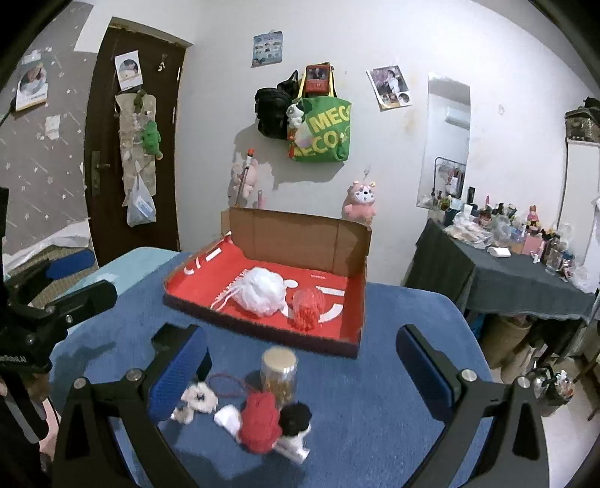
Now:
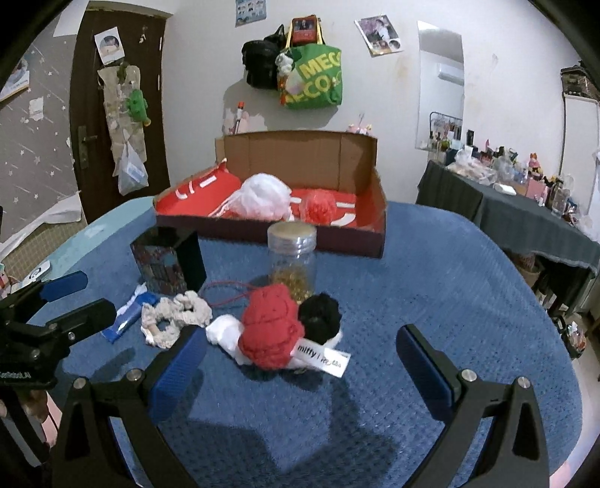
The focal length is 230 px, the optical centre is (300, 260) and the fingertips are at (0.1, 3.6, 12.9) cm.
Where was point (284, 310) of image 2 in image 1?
[270, 419]
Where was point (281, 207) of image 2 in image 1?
[276, 302]
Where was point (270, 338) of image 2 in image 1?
[259, 435]
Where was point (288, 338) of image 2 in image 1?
[270, 437]
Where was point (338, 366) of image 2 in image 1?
[300, 457]
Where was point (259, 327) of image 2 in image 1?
[252, 427]
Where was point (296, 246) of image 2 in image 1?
[282, 373]
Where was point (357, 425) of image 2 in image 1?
out of view
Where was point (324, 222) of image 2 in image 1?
[312, 323]
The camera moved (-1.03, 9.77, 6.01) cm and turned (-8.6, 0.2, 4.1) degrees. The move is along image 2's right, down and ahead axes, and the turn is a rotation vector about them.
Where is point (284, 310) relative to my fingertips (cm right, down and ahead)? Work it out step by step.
Same point in image 1: (270, 419)
Lens distortion: too large to triangulate
Estimated depth: about 15.4 cm
Right of the camera = (x - centre x) * depth / focal length = (284 - 300) * 15.4 / 230 = -1.1 cm
Down from the camera = (y - centre y) * depth / focal length = (310 - 260) * 15.4 / 230 = 3.3 cm
From the fingertips = (right, down, depth) - fingertips = (-1.1, 3.3, 15.4) - (0.1, 3.6, 12.9) = (-1.2, -0.3, 2.5) cm
Between the fingers? no
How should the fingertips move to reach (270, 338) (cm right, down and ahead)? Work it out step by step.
Same point in image 1: (259, 435)
Lens distortion: too large to triangulate
Estimated depth: about 13.4 cm
Right of the camera: about -1.8 cm
Down from the camera: about 4.7 cm
From the fingertips = (right, down, depth) - fingertips = (-1.8, 4.7, 13.4) - (0.1, 3.6, 12.9) = (-1.9, 1.1, 0.5) cm
Between the fingers? maybe
